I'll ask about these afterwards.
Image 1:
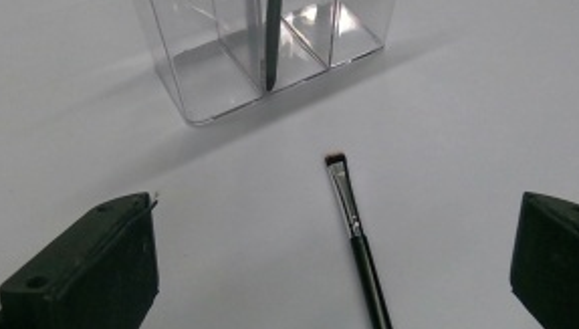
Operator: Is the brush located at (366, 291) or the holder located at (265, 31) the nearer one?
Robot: The brush
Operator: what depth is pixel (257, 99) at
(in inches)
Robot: Approximately 9.4 inches
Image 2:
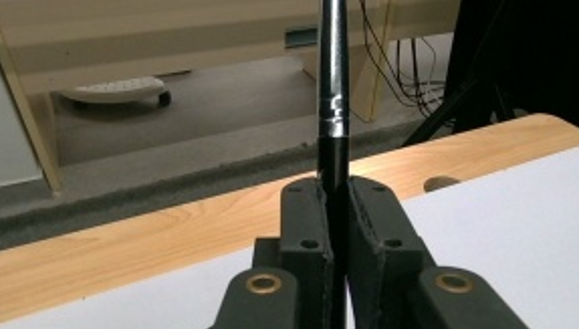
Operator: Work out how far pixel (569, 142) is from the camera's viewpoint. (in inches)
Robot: Approximately 21.0 inches
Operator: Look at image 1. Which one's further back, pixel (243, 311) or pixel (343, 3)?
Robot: Pixel (343, 3)
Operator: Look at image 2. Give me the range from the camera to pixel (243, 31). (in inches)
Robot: Approximately 54.2 inches
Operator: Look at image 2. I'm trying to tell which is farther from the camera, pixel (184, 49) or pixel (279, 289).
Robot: Pixel (184, 49)
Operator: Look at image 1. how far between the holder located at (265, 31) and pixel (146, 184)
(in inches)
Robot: Approximately 3.6 inches
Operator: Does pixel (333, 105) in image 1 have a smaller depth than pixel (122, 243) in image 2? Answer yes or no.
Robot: Yes
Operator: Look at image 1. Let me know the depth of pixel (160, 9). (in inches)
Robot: Approximately 6.8 inches
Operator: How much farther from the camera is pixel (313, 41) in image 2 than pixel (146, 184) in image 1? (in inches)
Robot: 51.3 inches
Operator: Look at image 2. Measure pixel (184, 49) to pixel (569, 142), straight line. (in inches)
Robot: Approximately 42.3 inches
